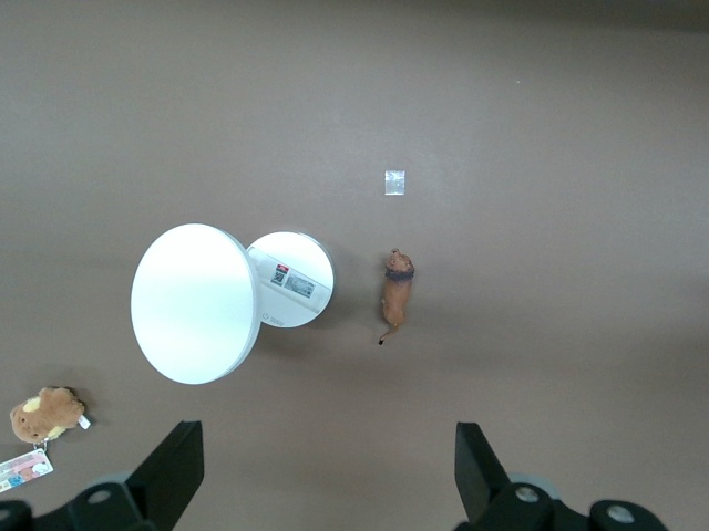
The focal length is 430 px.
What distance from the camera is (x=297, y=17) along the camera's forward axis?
515 mm

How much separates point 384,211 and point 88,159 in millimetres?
380

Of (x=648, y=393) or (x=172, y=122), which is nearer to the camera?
(x=172, y=122)

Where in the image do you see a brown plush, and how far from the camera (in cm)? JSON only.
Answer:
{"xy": [42, 413], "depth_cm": 54.4}

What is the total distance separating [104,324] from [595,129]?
0.674 m

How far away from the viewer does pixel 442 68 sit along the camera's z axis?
521 mm

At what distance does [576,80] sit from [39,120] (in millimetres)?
667

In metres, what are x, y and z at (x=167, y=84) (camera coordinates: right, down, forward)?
(-0.234, -0.229, 0.525)

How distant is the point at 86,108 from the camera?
52.9 centimetres

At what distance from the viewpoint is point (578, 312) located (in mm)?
554

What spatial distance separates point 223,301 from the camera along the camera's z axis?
0.308 metres

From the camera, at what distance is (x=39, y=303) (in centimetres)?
55.7

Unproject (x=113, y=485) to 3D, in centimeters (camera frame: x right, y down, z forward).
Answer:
(-6.3, 5.6, 11.0)

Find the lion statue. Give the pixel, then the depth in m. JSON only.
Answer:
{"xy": [396, 295], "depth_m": 0.497}

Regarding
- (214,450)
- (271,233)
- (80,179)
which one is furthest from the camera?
(214,450)

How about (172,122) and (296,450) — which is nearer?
(172,122)

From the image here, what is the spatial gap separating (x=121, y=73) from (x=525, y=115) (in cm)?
50.1

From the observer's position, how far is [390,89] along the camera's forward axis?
52.4cm

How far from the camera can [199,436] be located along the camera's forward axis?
0.496 ft
